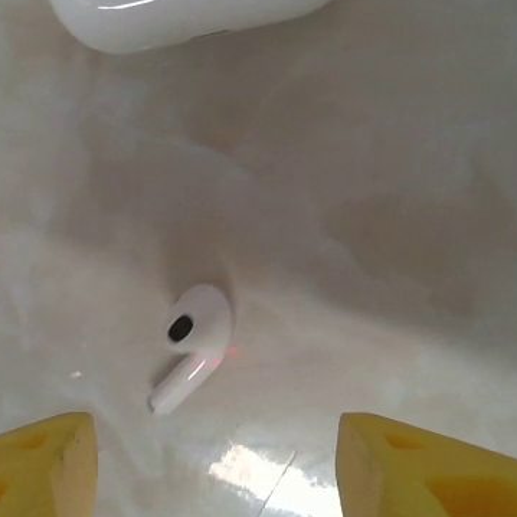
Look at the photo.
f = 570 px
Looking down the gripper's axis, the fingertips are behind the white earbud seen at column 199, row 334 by 1in.
